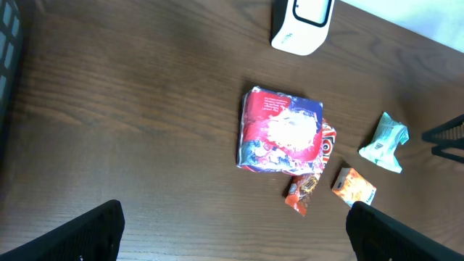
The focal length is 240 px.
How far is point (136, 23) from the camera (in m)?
0.352
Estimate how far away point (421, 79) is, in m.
0.596
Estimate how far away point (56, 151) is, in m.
0.291
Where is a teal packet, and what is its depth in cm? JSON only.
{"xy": [392, 134], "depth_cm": 46.5}
